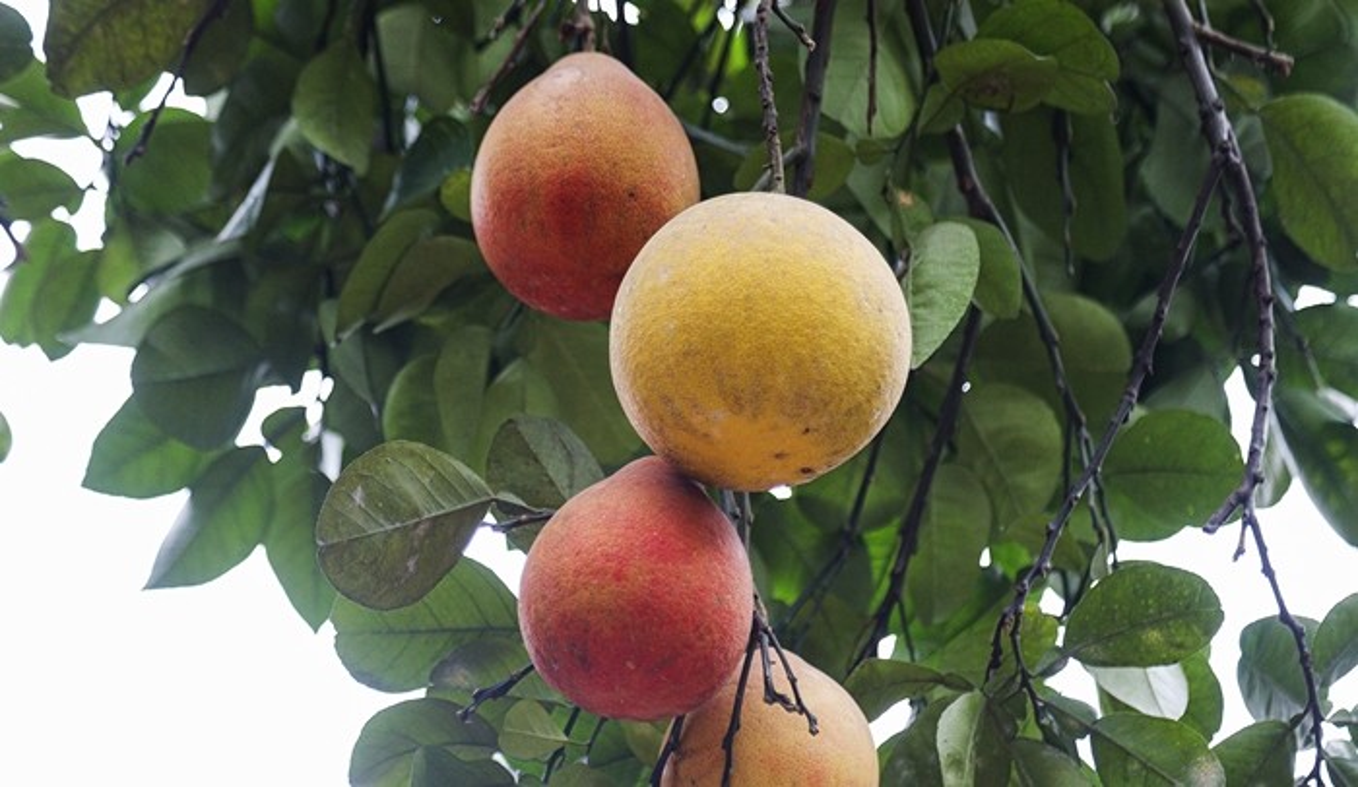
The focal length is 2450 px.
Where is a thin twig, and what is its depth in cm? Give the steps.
Pixel: (1244, 49)
Opposite edges: (1194, 28), (1291, 66)
Span in pixels = √((1291 - 1194)² + (66 - 28)²) = 104 px
Actual span ≈ 6.2 cm
Depth = focal length × actual span / span in pixels = 2450 × 6.2 / 104 = 146.1 cm
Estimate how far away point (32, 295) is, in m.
1.810
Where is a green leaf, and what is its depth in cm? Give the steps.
Pixel: (423, 629)
Opposite edges: (340, 660), (513, 596)
Span in pixels = √((513 - 340)² + (660 - 596)²) = 184 px
Actual span ≈ 10.7 cm
Depth = focal length × actual span / span in pixels = 2450 × 10.7 / 184 = 142.5 cm
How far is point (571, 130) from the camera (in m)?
1.230
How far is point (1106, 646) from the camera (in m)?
1.318
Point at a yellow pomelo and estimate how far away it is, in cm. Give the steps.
Pixel: (757, 340)
Opposite edges: (614, 367), (908, 316)
Span in pixels = √((908 - 614)² + (367 - 316)²) = 298 px
Actual span ≈ 13.3 cm
Depth = focal length × actual span / span in pixels = 2450 × 13.3 / 298 = 109.3 cm
